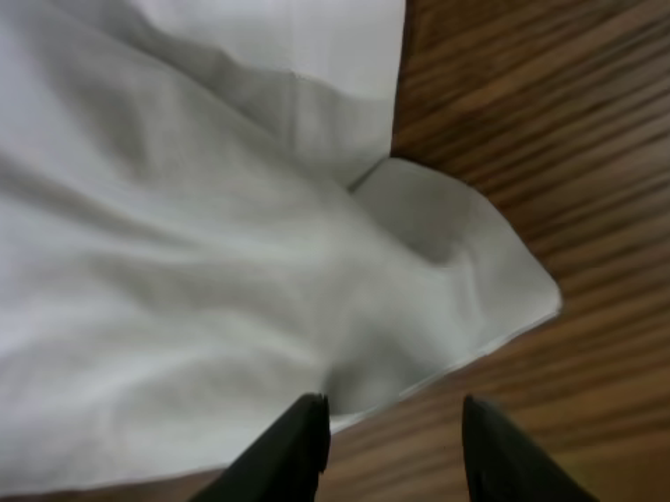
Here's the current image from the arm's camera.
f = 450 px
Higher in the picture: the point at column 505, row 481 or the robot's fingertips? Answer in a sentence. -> In the picture, the robot's fingertips appear higher than the point at column 505, row 481.
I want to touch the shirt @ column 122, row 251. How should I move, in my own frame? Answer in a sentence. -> The move is 3.1 in to the left, 0.7 in up and 1.7 in forward.
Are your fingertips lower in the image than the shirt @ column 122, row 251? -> Yes.
